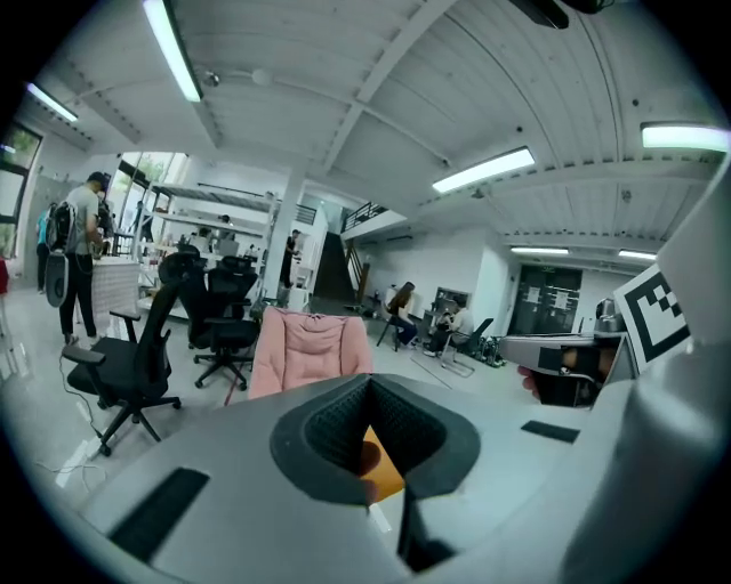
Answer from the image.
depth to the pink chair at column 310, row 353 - 37 inches
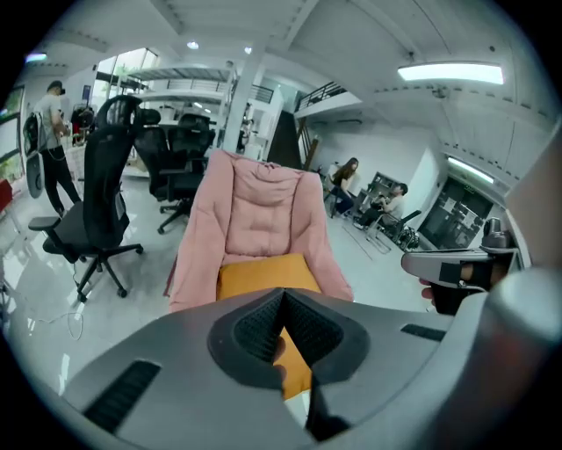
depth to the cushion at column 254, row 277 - 17 inches
